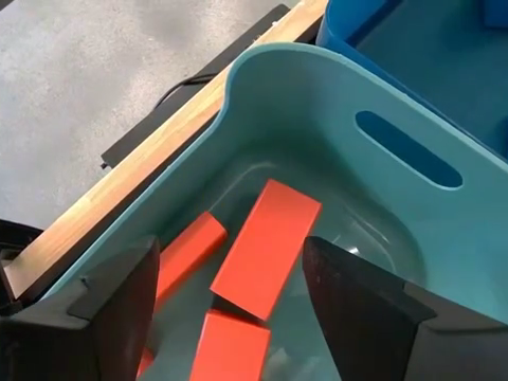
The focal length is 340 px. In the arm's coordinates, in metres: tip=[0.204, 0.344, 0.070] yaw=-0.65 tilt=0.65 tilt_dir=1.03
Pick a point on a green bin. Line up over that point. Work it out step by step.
Green bin: at (330, 159)
Spot straight below the gripper: (238, 266)
Error right in the picture ≈ 0.049 m
Error up in the picture ≈ 0.055 m
Picture right, in the arm's axes = (cos(yaw), sin(yaw)) = (cos(-0.65), sin(-0.65)) = (0.796, -0.605)
Picture up, in the arm's axes = (-sin(yaw), cos(yaw)) = (0.605, 0.796)
Move = error right × picture right + error up × picture up = 0.049 × (0.796, -0.605) + 0.055 × (0.605, 0.796) = (0.072, 0.014) m
Goal = tip + move = (0.204, 0.344) + (0.072, 0.014) = (0.276, 0.358) m
Length of the move = √(0.072² + 0.014²) = 0.073 m
Already lined up (within 0.02 m)? 0.073 ≥ 0.02, so no
